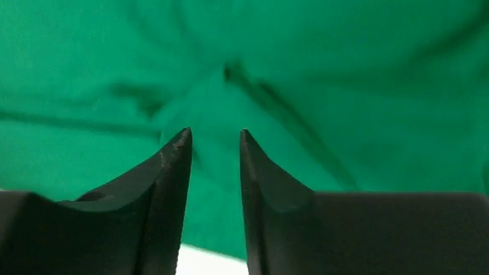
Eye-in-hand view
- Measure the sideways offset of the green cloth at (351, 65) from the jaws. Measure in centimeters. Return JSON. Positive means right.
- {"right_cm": 6.8}
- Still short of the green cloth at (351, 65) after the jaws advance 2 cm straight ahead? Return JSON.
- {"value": true}
